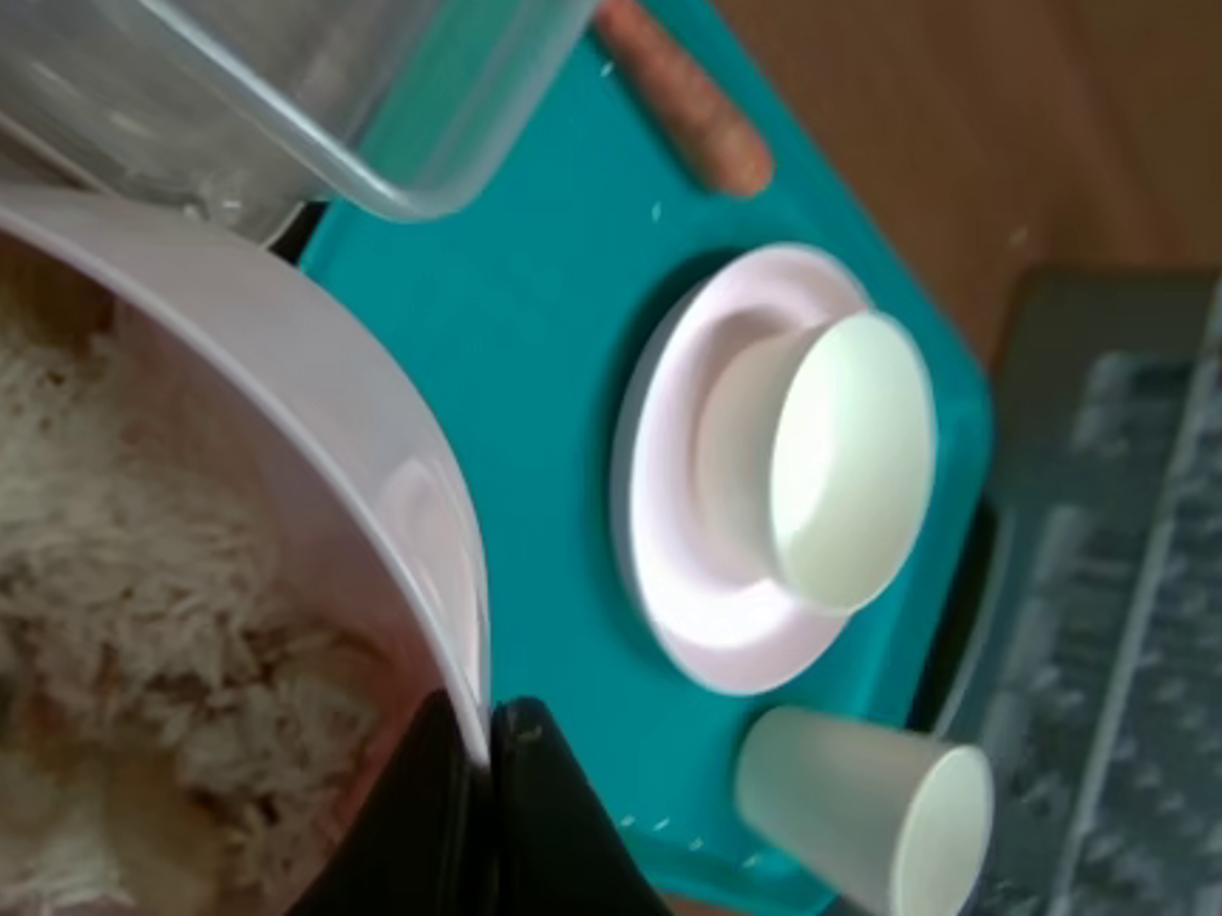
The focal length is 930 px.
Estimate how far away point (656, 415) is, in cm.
34.5
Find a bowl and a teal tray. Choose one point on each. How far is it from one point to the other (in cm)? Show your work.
Bowl: at (826, 509), depth ≈ 41.1 cm
Teal tray: at (517, 293), depth ≈ 31.8 cm
Difference in the image plane ≈ 16.4 cm
Depth difference = 41.1 − 31.8 = 9.3 cm
Distance = √(difference in the image plane² + depth difference²) = √(16.4² + 9.3²) = 18.9 cm
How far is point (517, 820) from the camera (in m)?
0.066
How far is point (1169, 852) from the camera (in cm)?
63.6
